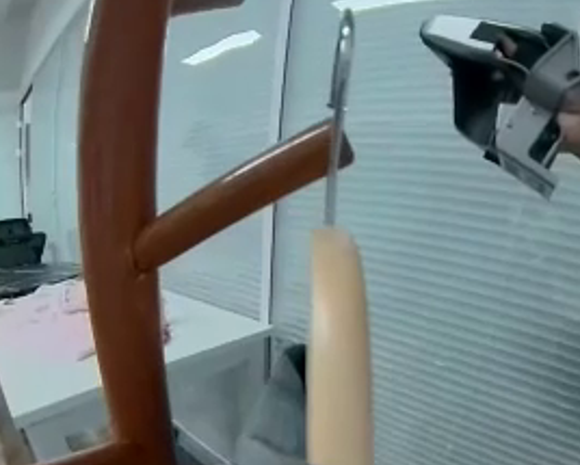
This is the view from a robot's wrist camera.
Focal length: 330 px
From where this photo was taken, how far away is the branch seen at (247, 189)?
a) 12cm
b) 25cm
a
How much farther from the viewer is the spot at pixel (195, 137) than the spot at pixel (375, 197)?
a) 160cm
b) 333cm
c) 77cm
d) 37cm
d
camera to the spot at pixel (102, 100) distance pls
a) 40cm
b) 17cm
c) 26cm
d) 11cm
d
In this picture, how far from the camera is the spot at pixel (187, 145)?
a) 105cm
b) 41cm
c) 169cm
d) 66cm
a
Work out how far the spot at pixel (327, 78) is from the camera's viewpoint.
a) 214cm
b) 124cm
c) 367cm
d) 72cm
d
